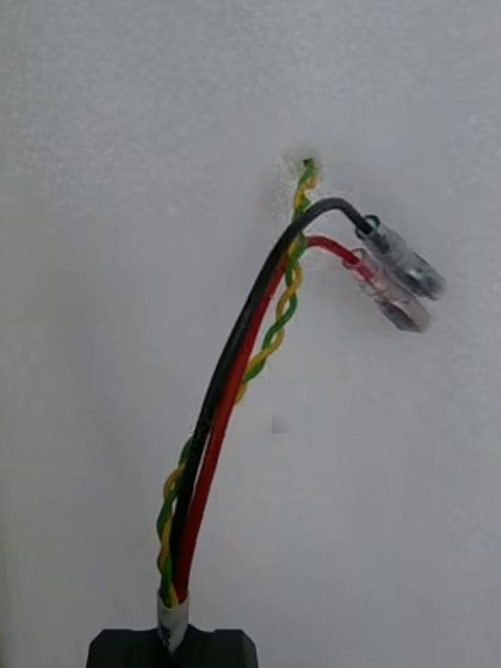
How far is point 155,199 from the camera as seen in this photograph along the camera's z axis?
0.134m

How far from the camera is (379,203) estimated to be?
0.136 meters

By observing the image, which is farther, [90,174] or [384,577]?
[384,577]

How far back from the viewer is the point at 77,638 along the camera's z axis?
0.166 m

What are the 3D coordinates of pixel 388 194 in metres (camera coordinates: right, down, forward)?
(0.027, -0.028, 0.136)

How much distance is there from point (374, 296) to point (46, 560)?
9.9 centimetres

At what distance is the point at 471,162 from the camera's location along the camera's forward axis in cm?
13.5

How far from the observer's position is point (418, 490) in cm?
15.6

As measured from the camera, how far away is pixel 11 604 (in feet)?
0.533

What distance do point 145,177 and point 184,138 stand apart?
0.011m

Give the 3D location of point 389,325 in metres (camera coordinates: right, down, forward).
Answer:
(0.029, -0.002, 0.144)

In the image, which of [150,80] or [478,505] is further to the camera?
[478,505]

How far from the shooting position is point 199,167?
0.133 m

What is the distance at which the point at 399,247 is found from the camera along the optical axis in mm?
137

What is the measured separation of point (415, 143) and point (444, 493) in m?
0.077

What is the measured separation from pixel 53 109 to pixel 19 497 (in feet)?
0.289

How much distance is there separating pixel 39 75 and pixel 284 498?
105 mm

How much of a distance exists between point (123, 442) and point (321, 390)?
0.046 meters

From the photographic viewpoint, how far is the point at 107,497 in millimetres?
154

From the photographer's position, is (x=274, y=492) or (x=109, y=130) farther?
(x=274, y=492)

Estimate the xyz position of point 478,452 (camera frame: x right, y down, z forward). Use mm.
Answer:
(50, 26, 153)
